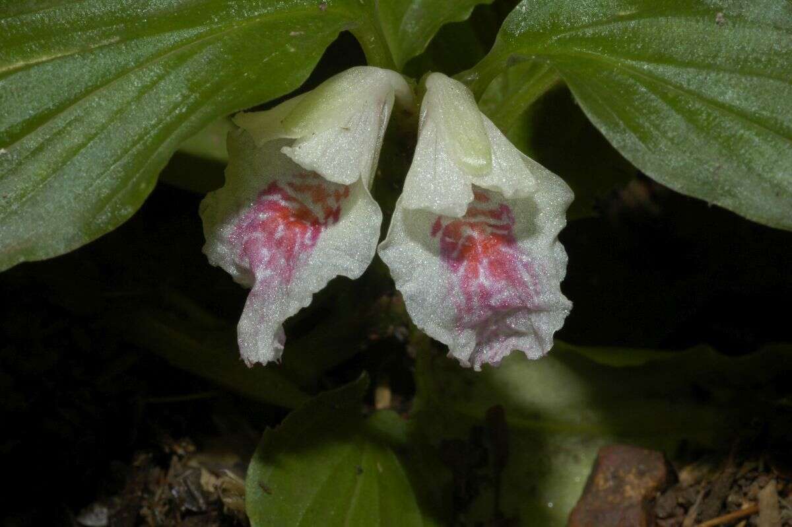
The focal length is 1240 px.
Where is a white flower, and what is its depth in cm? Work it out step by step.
Position in the image: (300, 199)
Edges: (241, 352), (362, 67)
Apparent size = sqrt((362 - 241)^2 + (352 - 67)^2) = 310 px
Actual size: about 3.3 cm
Depth = focal length * actual size / apparent size = 1240 * 3.3 / 310 = 13.2 cm
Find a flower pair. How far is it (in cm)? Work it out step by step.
Position in the image: (431, 234)
Edges: (226, 177), (565, 260)
Apparent size = sqrt((565 - 226)^2 + (260 - 177)^2) = 349 px
Actual size: about 3.6 cm
Depth = focal length * actual size / apparent size = 1240 * 3.6 / 349 = 12.8 cm
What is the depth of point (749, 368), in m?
0.162
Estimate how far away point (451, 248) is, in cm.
12.9
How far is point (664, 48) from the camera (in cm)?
12.8
